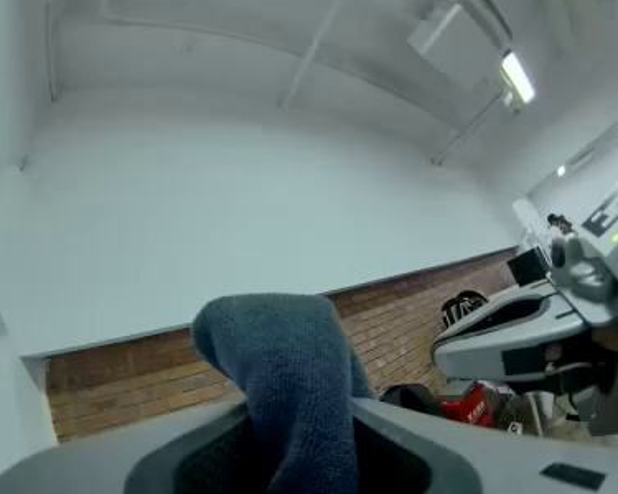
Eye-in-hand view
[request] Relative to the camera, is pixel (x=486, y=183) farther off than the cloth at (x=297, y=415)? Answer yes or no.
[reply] yes
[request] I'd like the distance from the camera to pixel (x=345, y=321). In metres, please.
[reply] 1.368 metres
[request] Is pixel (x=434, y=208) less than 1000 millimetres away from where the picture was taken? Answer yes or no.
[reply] no
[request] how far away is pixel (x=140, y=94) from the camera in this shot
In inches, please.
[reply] 58.1 inches
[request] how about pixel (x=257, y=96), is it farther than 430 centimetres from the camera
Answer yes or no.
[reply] no
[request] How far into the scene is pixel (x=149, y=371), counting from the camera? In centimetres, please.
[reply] 82.1 centimetres
